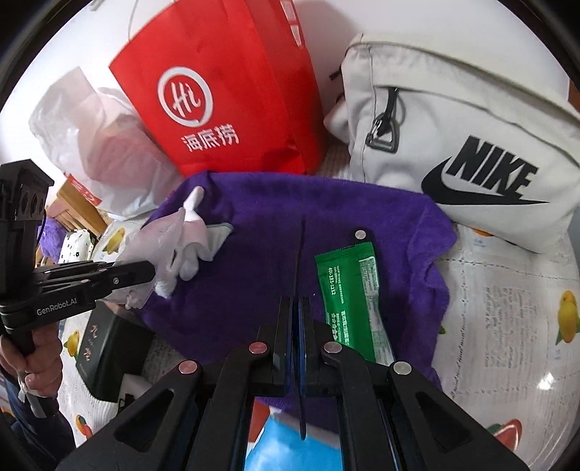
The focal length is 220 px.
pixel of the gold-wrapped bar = no gold-wrapped bar visible
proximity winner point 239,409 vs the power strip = no power strip visible
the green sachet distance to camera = 7.0 inches
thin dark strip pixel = 299,255
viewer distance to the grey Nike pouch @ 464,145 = 5.2 inches
